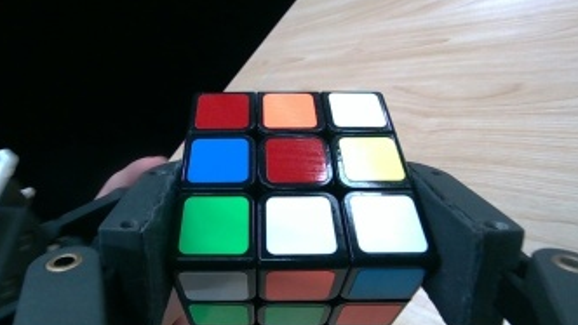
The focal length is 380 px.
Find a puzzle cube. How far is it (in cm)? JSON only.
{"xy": [303, 252], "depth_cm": 7.7}
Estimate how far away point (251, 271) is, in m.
0.077
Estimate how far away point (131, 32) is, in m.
1.026
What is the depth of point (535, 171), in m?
0.218
